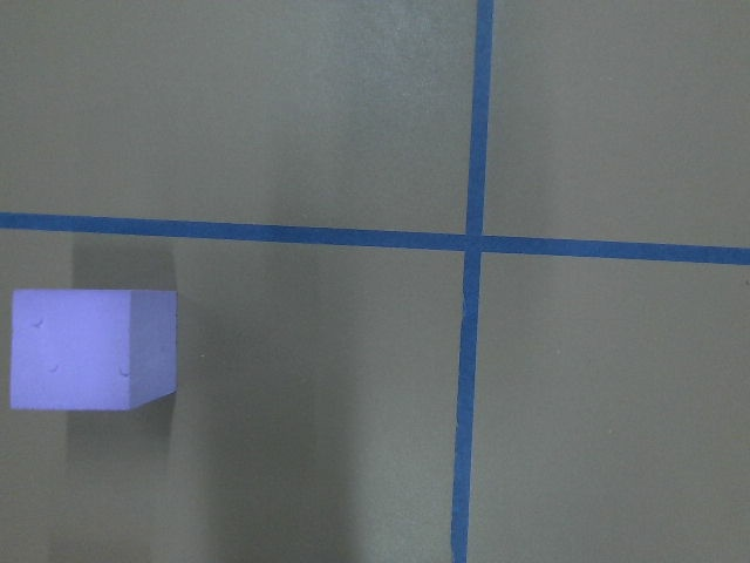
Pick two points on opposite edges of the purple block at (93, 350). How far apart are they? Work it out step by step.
True size ≈ 6.1 cm
Edges: (93, 290), (93, 409)
Size in the image = 409 − 290 = 119 px
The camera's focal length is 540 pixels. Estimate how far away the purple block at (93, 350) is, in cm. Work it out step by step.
Distance = focal length × true size / size in the image = 540 × 6.1 / 119 = 27.7 cm
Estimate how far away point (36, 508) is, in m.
0.336
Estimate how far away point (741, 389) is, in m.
0.331
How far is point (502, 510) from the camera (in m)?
0.331
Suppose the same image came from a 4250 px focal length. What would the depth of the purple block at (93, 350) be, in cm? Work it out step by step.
Distance = focal length × true size / size in the image = 4250 × 6.1 / 119 = 217.9 cm
